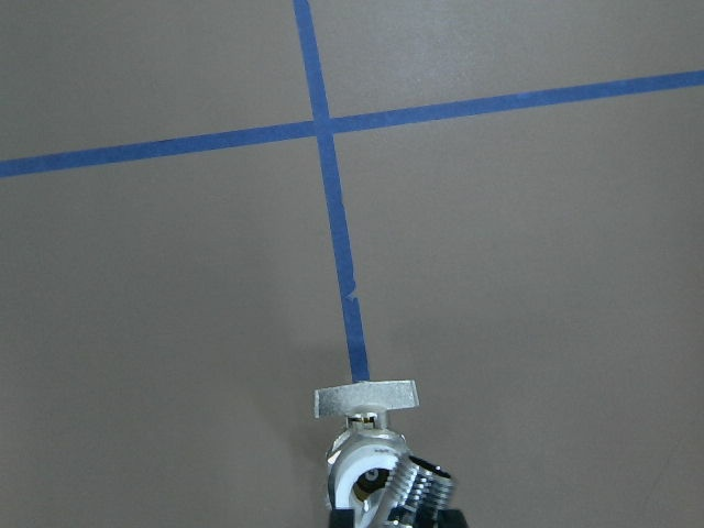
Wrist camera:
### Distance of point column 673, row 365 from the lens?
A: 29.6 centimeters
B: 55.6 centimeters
A: 29.6 centimeters

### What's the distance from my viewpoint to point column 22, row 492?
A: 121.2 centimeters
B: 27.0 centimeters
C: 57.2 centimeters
B: 27.0 centimeters

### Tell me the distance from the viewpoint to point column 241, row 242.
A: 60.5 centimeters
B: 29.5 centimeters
B: 29.5 centimeters

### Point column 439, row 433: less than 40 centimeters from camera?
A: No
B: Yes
B: Yes

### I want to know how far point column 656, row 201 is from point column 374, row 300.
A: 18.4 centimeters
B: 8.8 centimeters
A: 18.4 centimeters

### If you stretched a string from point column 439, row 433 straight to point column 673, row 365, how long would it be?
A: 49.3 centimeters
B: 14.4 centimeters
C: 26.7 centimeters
B: 14.4 centimeters

